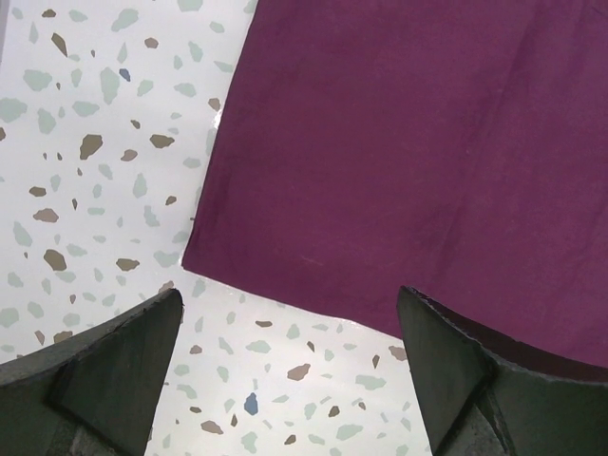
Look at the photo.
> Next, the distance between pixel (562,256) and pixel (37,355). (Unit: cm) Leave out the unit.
34.2
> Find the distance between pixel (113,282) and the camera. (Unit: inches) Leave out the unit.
12.3
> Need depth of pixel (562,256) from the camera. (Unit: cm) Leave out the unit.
29.7
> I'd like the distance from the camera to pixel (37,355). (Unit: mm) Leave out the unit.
84
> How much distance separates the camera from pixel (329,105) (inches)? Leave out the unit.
11.2
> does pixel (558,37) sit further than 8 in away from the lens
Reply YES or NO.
YES.
